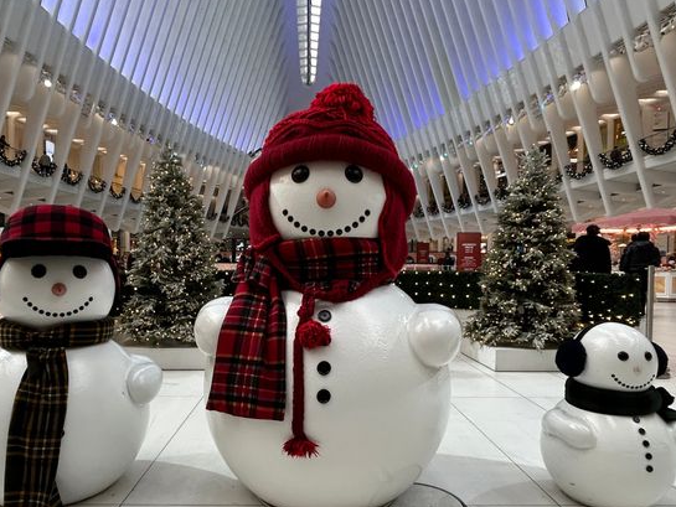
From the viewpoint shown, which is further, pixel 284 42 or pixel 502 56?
pixel 284 42

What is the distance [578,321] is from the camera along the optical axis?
6029 millimetres

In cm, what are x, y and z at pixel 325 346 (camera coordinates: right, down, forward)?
(-5, 37, 196)

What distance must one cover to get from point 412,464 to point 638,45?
1579cm

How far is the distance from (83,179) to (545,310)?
1960 cm

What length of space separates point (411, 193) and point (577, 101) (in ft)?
57.7

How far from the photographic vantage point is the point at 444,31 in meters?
26.0

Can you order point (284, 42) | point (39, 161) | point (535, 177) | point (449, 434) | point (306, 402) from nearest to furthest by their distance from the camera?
point (306, 402) → point (449, 434) → point (535, 177) → point (39, 161) → point (284, 42)

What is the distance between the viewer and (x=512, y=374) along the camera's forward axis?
5.72 m

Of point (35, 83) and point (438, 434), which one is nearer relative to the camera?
point (438, 434)

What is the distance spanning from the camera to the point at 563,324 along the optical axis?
19.3 feet

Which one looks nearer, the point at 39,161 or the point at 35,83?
the point at 35,83

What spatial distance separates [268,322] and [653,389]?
179cm

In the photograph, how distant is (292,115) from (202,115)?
107 feet

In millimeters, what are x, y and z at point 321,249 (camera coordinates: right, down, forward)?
(-70, -13, 2099)

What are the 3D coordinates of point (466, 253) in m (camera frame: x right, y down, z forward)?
(2.80, 0.02, 11.21)

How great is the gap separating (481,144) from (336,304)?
80.2 feet

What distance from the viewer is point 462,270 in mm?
10467

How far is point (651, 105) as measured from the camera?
22743 millimetres

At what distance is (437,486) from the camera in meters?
2.63

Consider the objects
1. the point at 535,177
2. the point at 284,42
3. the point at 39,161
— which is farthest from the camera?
the point at 284,42

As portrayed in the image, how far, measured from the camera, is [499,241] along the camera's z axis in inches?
243

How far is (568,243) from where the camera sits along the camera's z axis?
6144 mm
